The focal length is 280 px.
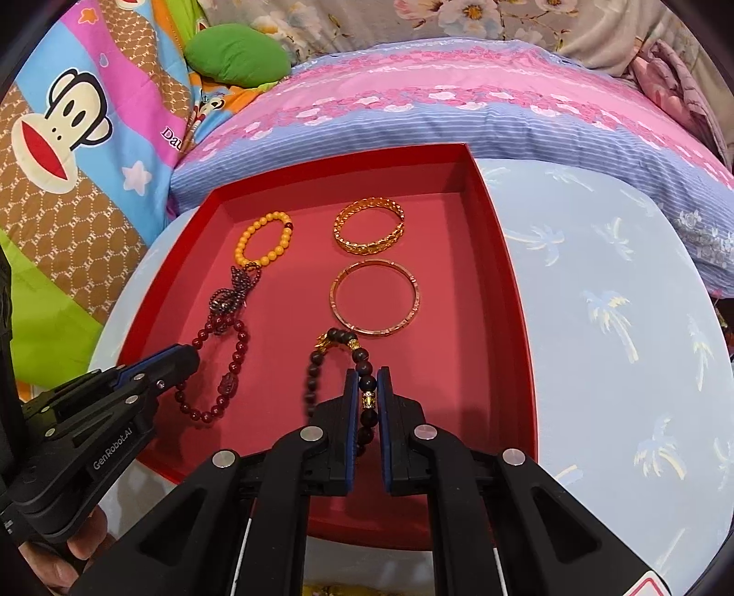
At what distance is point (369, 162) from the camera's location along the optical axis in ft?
0.672

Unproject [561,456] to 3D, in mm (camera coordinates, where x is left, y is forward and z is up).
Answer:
(-95, 102, -73)

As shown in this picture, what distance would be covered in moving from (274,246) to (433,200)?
0.456 ft

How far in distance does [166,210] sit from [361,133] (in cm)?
34.5

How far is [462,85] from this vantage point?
321 mm

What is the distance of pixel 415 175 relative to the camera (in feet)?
0.689

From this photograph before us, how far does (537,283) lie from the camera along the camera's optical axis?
0.157 metres

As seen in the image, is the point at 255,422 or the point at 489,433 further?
the point at 255,422

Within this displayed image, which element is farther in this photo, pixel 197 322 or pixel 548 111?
pixel 548 111

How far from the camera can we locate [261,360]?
171 mm

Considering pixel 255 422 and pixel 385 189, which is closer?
pixel 255 422

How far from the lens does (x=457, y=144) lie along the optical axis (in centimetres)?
18.1

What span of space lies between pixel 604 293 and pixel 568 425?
93 mm

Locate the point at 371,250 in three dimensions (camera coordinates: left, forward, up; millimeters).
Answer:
(-2, 195, 41)

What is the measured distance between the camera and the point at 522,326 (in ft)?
0.311

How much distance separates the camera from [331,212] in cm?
23.6

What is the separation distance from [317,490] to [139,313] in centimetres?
18.8

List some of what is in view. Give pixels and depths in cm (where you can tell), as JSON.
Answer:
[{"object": "black bracelet", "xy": [317, 367]}, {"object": "light blue desk", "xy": [597, 298], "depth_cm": 14.0}]
